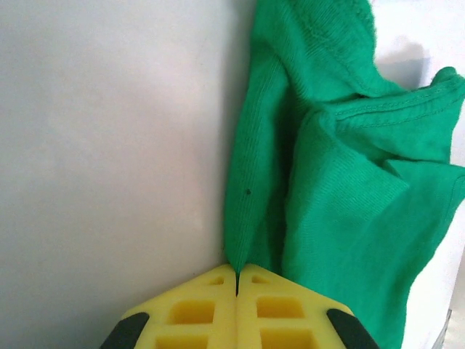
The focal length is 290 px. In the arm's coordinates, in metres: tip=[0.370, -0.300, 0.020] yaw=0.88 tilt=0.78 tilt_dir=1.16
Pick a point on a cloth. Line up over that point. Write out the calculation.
Cloth: at (240, 240)
Where the gripper would land: (234, 278)
Error right in the picture ~ -0.003 m
Error up in the picture ~ 0.018 m
Picture right, in the arm's axes = (cos(yaw), sin(yaw)) = (cos(0.88), sin(0.88)) = (0.637, 0.771)
Picture up, in the arm's axes = (-sin(yaw), cos(yaw)) = (-0.771, 0.637)
Move = error right * picture right + error up * picture up = -0.003 * (0.637, 0.771) + 0.018 * (-0.771, 0.637) = (-0.016, 0.009) m
Goal = tip + move = (0.370, -0.300) + (-0.016, 0.009) = (0.354, -0.291) m
Length of the move = sqrt((-0.016)**2 + 0.009**2) = 0.018 m
Already lined up (within 0.02 m)? 0.018 < 0.02, so yes
